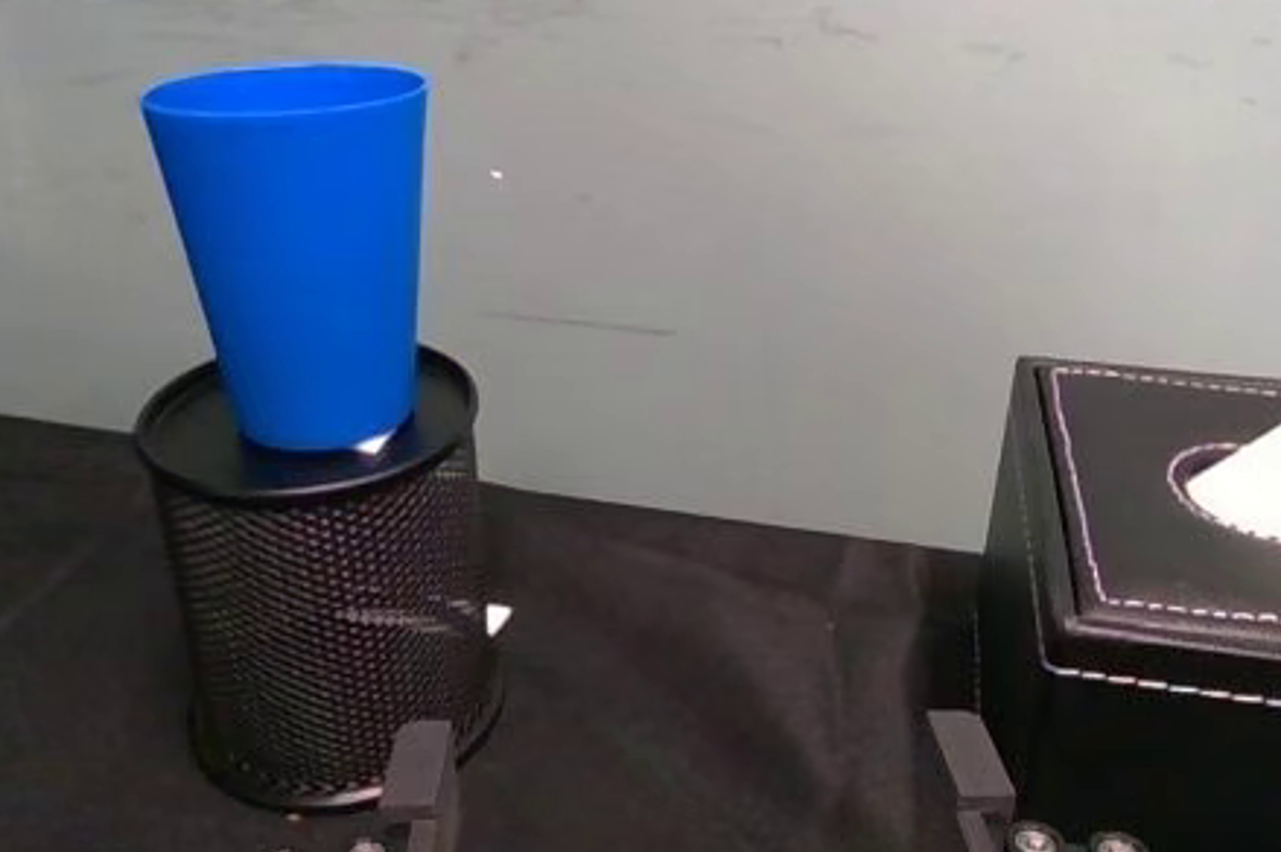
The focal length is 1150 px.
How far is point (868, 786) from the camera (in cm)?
29.9
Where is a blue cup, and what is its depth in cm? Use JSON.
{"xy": [293, 164], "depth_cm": 23.3}
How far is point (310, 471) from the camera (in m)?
0.26
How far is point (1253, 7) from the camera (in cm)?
52.7
